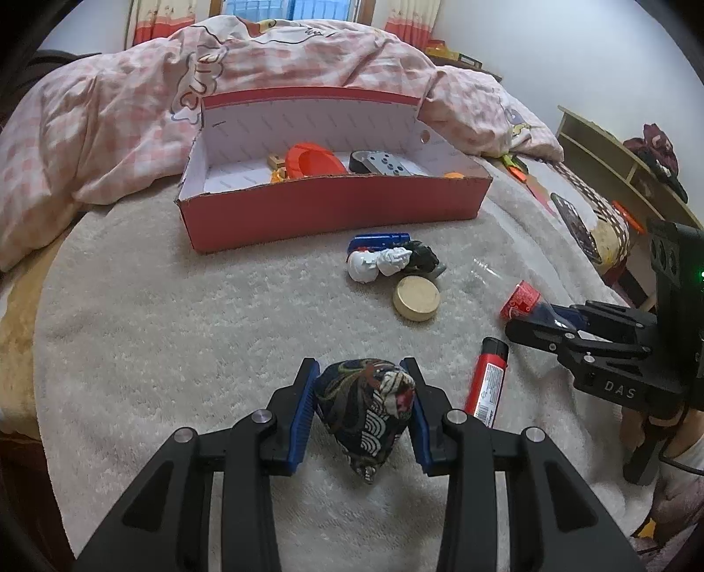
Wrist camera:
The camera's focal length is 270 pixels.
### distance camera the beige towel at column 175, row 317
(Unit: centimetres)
14.3 centimetres

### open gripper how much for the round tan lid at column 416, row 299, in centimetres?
3.0 centimetres

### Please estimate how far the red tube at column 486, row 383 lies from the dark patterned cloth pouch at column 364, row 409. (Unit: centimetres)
9.4 centimetres

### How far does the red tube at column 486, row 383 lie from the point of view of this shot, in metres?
0.139 metres

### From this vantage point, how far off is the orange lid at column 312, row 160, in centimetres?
22.8 centimetres

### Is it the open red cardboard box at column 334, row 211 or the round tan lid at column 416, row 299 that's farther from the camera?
The open red cardboard box

